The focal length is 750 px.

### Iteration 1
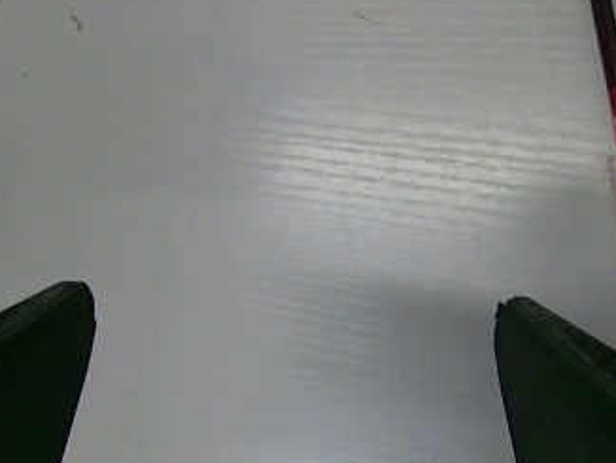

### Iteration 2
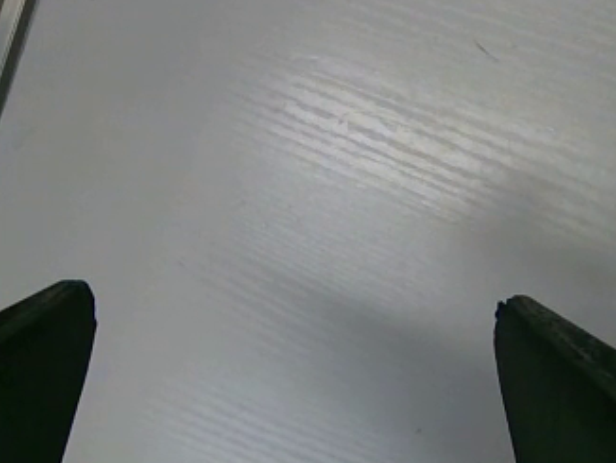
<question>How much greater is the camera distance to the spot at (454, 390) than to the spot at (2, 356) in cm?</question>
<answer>15.2</answer>
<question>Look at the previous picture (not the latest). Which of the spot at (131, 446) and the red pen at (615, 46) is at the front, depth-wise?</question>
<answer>red pen at (615, 46)</answer>
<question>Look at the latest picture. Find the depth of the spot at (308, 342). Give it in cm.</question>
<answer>27.6</answer>
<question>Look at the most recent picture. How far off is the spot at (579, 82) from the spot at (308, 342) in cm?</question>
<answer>13.2</answer>
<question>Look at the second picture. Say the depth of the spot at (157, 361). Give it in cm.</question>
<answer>29.2</answer>
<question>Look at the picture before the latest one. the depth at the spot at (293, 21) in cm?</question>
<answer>28.8</answer>
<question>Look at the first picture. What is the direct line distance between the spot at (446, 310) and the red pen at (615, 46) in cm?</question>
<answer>10.9</answer>
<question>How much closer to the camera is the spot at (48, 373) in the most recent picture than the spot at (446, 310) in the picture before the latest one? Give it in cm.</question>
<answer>14.3</answer>
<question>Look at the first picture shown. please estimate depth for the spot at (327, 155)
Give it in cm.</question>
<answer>28.5</answer>
